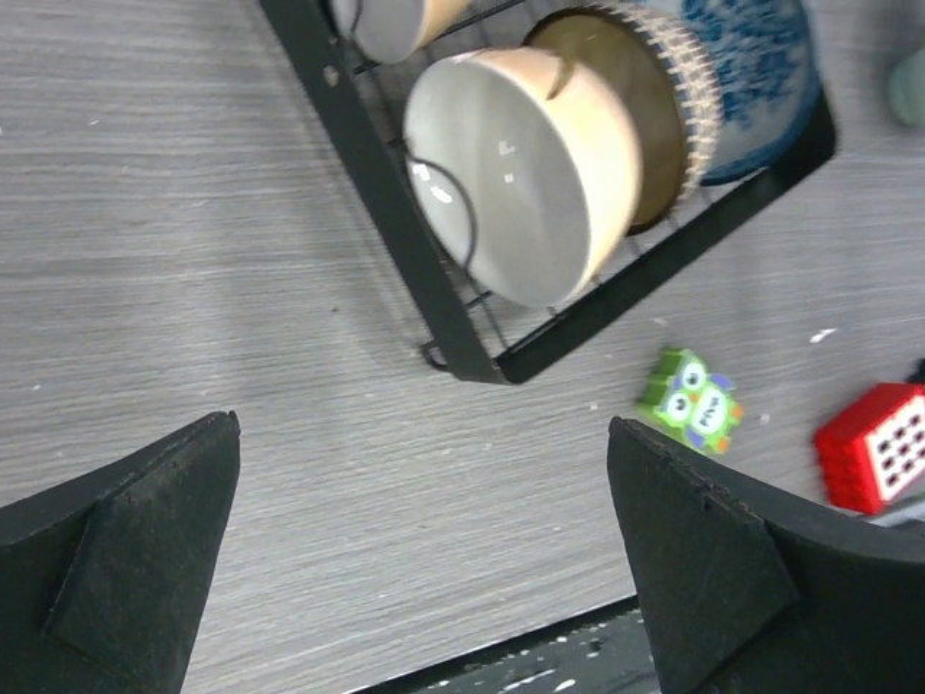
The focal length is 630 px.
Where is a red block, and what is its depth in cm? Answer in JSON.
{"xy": [876, 444], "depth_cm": 46.1}
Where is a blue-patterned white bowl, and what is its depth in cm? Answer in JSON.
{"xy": [753, 32], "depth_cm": 32.0}
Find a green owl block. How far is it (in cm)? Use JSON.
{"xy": [690, 405], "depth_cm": 40.0}
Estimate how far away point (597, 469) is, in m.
0.393
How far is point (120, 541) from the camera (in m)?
0.091
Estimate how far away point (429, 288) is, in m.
0.286
